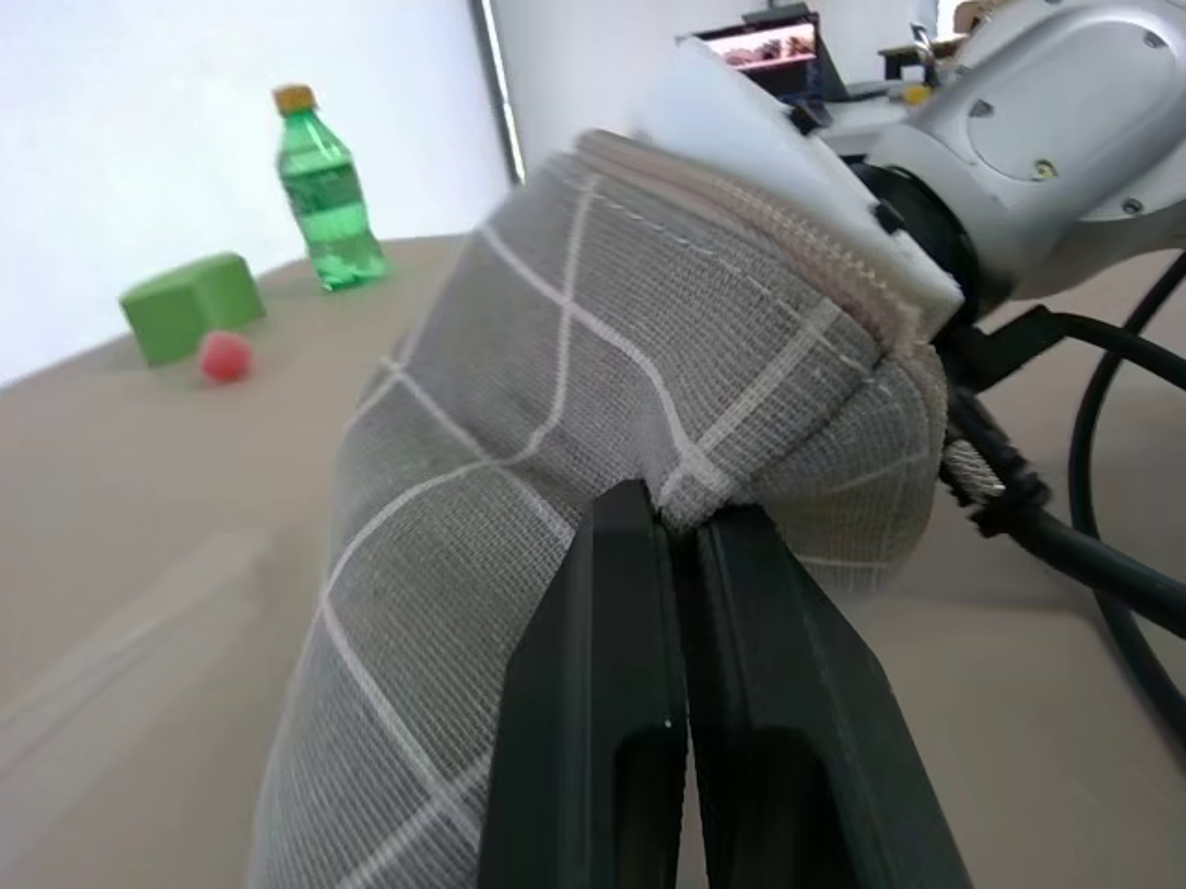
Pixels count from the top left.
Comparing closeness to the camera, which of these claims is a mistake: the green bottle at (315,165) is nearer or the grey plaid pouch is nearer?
the green bottle is nearer
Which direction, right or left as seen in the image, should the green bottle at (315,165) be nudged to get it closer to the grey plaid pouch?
right
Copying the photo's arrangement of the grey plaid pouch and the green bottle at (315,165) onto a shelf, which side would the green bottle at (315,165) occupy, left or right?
left
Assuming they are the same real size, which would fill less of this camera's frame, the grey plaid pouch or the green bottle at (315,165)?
the green bottle
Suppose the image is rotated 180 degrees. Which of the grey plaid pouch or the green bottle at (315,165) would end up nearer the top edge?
the grey plaid pouch
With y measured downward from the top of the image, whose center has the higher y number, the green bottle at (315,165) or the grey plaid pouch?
the grey plaid pouch
